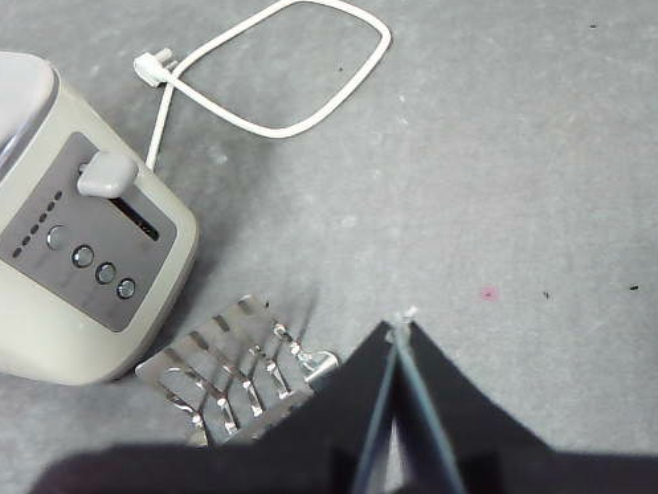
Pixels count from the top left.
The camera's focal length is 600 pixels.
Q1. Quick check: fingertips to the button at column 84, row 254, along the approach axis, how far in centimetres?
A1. I'd say 20.3 centimeters.

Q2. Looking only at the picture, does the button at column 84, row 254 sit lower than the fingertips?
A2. No.

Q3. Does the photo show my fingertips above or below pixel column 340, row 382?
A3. In the photo, the fingertips are above pixel column 340, row 382.

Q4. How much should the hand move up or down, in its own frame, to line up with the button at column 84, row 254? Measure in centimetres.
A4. You'd move 7.5 centimeters down.

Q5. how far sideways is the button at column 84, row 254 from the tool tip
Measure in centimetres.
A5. Looks like 18.8 centimeters left.

